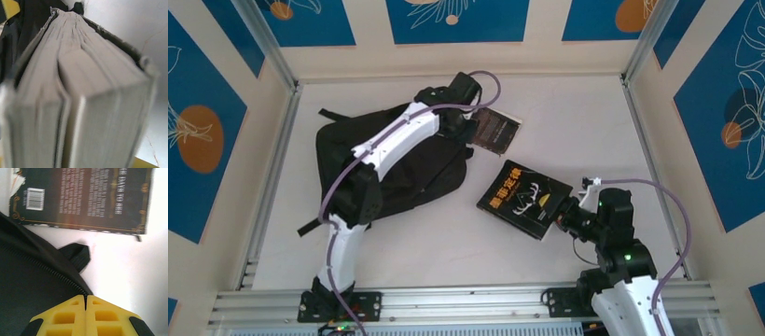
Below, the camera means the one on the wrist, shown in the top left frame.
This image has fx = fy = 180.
Question: I'm trying to figure out if the spot at pixel (32, 0) or the spot at pixel (3, 57) is closer to the camera. Which?
Answer: The spot at pixel (32, 0).

Question: Which of the two, the spot at pixel (131, 44) or the spot at pixel (165, 17), is further from the camera?
Answer: The spot at pixel (131, 44).

Question: Camera distance of the spot at pixel (134, 19)? In centimeters, please. A rough figure will do. Say it as you would aloud.
Answer: Twenty-six centimetres.

Question: Estimate the distance from the camera to the spot at pixel (143, 147). In centimeters, please. A rough figure will do. Say it as you would aloud.
Answer: Twenty-three centimetres.

Question: How far back from the lens is the spot at pixel (104, 8)? In centimeters, please. A rough figure will do. Say it as you would aloud.
Answer: Thirty-one centimetres.

Question: what is distance between the spot at pixel (131, 44) and the spot at pixel (3, 57)
In centimeters, please. A rough figure will do. Say it as you would aloud.
Answer: Thirty-four centimetres.

